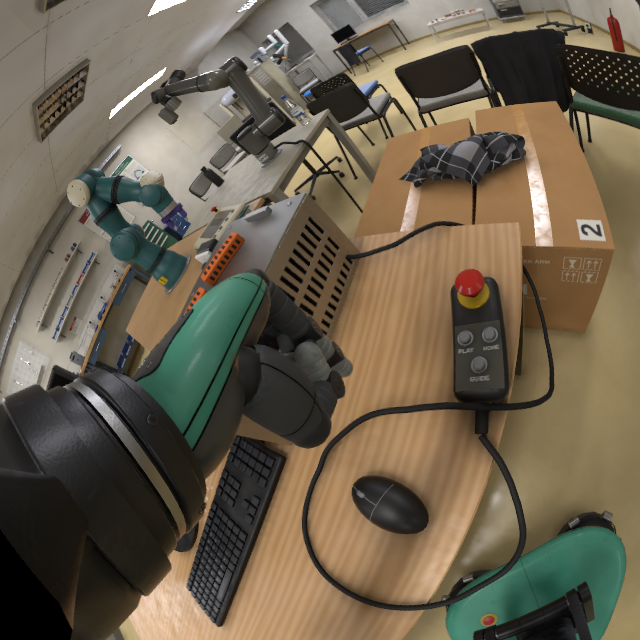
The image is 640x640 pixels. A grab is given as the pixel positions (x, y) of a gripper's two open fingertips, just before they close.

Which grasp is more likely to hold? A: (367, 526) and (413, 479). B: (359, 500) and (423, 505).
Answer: A

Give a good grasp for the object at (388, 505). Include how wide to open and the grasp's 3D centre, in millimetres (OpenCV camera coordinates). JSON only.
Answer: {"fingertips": [[372, 529], [408, 478]], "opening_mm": 82, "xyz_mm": [86, 226, 282]}

